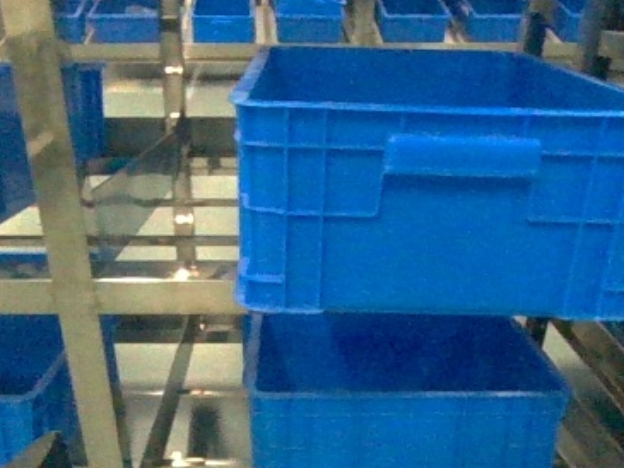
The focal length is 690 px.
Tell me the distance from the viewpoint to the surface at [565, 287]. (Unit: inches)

The scene depth at the surface at [565, 287] is 20.6 in.

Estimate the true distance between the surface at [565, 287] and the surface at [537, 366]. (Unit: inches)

A string stretched from the surface at [565, 287] to the surface at [537, 366] would measure 19.7 in.

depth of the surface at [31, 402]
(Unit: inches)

From the viewpoint of this photo, the surface at [31, 402] is 32.9 in away.

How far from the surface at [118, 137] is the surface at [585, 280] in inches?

The surface at [585, 280] and the surface at [118, 137] sit about 37.9 in from each other.

